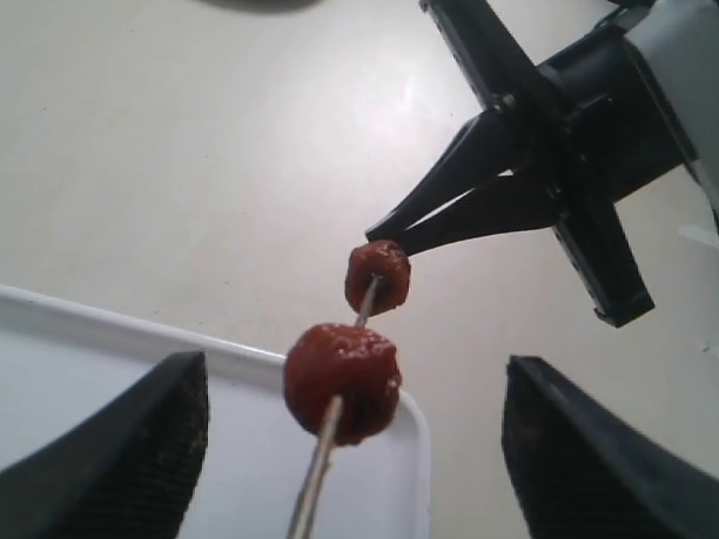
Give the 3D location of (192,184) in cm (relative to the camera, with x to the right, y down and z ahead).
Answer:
(-11.0, -5.6, 37.9)

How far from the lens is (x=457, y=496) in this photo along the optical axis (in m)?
0.319

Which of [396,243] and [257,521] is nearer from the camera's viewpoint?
[396,243]

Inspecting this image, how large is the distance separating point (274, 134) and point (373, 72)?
0.426 feet

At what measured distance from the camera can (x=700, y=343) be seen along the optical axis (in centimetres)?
43.8

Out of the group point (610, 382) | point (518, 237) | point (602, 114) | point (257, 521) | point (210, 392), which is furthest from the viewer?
point (518, 237)

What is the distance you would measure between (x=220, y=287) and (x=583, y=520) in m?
0.283

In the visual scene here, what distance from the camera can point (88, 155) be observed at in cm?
36.7

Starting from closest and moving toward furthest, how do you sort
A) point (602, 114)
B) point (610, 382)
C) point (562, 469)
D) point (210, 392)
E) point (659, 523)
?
1. point (659, 523)
2. point (562, 469)
3. point (602, 114)
4. point (210, 392)
5. point (610, 382)

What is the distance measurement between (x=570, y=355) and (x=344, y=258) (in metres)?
0.165

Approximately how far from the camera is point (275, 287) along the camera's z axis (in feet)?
1.166

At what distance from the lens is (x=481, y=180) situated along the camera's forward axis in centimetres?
22.2

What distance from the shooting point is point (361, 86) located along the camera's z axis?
0.487m

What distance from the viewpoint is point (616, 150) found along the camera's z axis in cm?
21.4

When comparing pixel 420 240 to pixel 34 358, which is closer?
pixel 420 240

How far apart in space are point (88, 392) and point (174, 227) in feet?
0.366

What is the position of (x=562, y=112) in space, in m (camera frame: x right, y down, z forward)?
(0.075, -0.058, 0.213)

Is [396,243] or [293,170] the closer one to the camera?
[396,243]

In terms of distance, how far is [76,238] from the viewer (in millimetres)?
334

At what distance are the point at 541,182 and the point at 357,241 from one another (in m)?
0.186

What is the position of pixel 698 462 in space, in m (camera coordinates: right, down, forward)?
(0.215, 0.122, 0.377)

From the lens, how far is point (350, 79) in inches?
19.22

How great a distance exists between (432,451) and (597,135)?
0.193m
